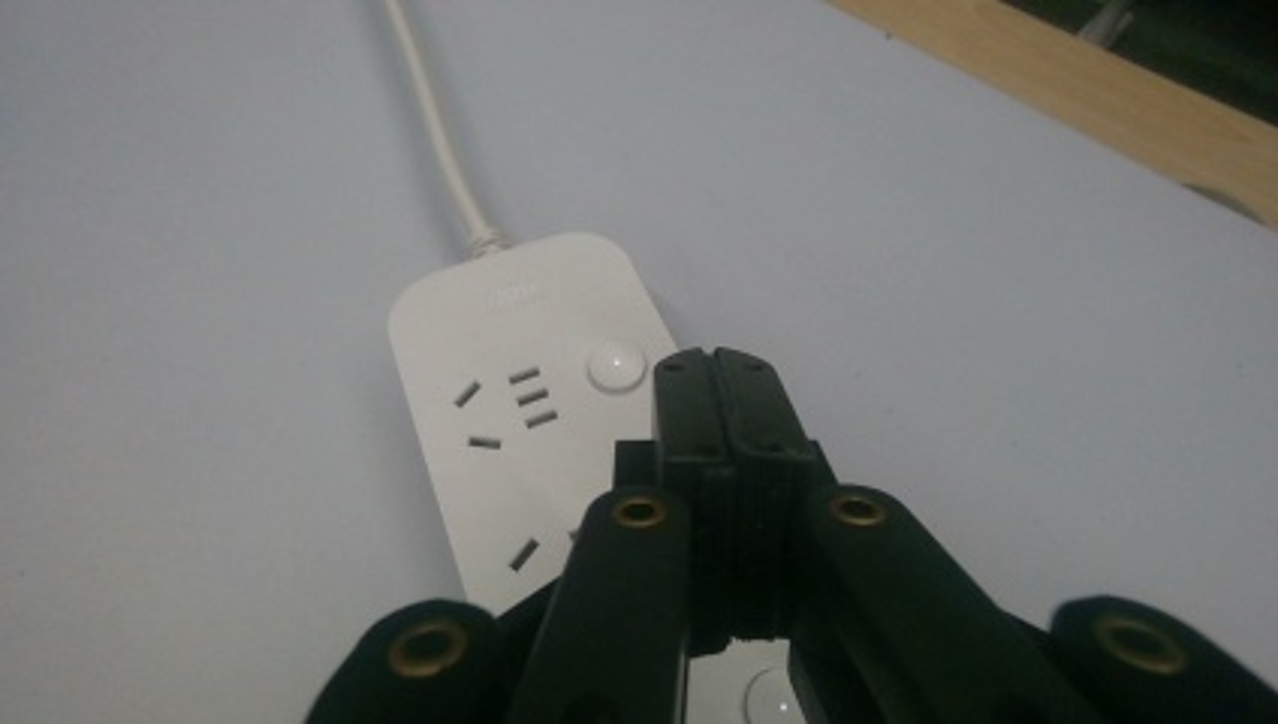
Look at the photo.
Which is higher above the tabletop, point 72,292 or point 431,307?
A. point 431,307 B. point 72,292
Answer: A.
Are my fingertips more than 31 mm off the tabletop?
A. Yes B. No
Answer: A.
